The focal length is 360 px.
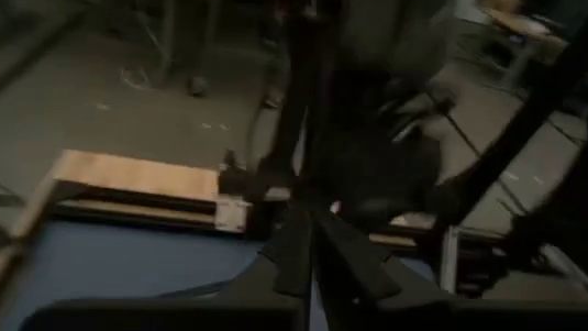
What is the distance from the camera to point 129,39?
2.979 meters

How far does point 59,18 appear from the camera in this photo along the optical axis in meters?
2.923

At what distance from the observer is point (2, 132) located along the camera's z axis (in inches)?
71.28

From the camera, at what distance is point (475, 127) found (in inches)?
146.49

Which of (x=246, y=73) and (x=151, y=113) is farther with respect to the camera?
(x=246, y=73)

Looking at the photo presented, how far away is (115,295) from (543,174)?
3.798 m

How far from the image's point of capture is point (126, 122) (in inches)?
85.28

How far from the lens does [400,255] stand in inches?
29.05

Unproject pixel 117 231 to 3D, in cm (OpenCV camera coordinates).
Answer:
(-30.5, 11.3, 60.0)

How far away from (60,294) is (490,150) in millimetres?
710

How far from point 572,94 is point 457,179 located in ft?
0.683

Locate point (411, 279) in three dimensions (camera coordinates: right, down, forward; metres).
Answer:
(0.021, 0.021, 0.065)

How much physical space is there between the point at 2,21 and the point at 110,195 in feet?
9.432

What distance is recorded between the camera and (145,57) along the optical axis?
2832 mm

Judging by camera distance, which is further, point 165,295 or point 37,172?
point 37,172

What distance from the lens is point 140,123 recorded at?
2.195 m

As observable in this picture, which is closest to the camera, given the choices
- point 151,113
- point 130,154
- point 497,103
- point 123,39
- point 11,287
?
point 11,287

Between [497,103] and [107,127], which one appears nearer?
[107,127]

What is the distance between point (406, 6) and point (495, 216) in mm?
2790

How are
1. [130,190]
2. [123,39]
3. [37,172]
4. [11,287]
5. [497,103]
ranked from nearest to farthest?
1. [11,287]
2. [130,190]
3. [37,172]
4. [123,39]
5. [497,103]

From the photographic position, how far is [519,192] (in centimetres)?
291.7

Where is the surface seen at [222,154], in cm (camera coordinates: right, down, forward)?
(-43.9, -6.7, 216.8)

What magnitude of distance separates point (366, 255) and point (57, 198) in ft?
2.214
